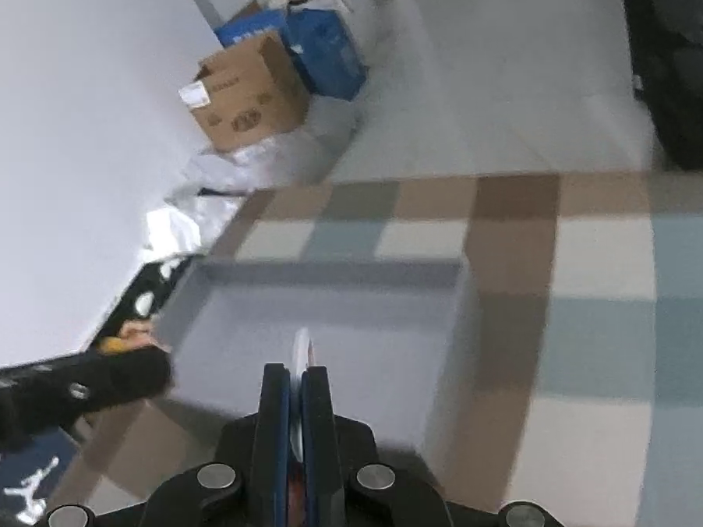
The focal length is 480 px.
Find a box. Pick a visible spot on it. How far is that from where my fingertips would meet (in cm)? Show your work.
Where the fingertips would meet: pixel (300, 387), depth ≈ 12.9 cm
Box: pixel (245, 94), depth ≈ 114.2 cm
Ahead = object depth - fingertip depth = 114.2 - 12.9 = 101.3 cm
Right of the fingertips ≈ -12.6 cm
Down from the fingertips ≈ -43.3 cm
Straight-line distance = √(ahead² + right² + down²) = √(101.3² + (-12.6)² + (-43.3)²) = 110.9 cm
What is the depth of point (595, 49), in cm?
106.6
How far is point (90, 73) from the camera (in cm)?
103.3
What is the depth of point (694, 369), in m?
0.167
